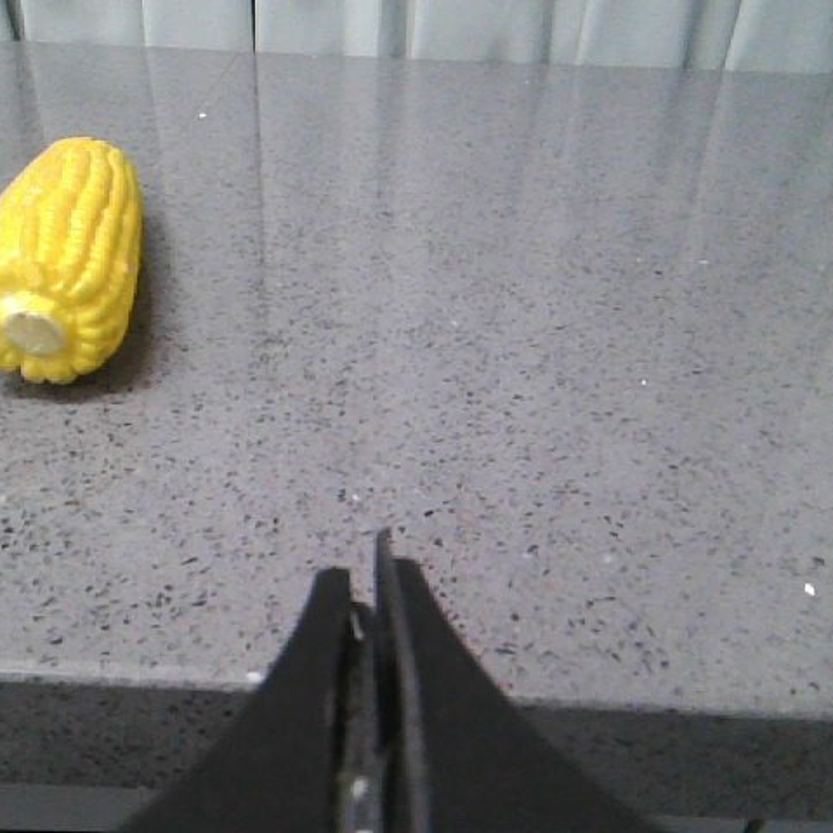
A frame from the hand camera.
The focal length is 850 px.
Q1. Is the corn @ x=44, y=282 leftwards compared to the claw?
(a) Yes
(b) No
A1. (a) Yes

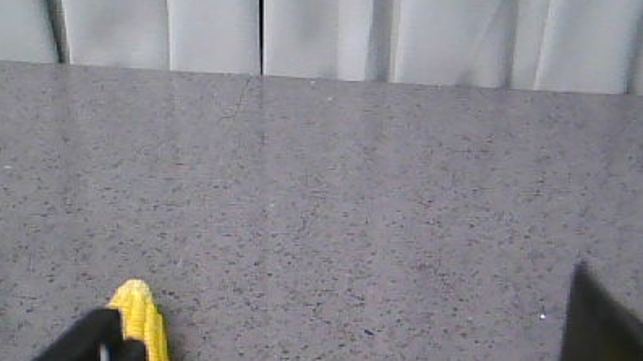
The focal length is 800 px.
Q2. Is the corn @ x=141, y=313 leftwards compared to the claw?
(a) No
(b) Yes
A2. (b) Yes

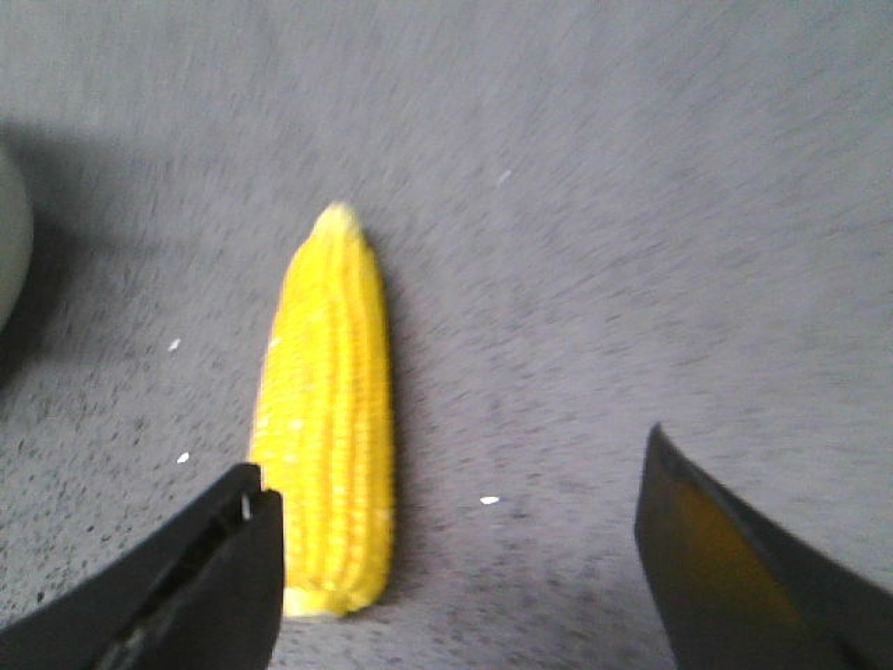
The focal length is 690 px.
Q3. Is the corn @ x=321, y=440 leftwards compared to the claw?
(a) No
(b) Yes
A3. (b) Yes

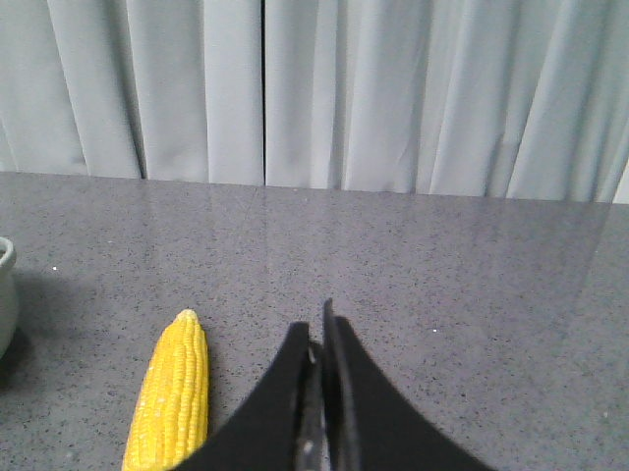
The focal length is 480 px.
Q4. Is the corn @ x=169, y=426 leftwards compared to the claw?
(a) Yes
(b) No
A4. (a) Yes

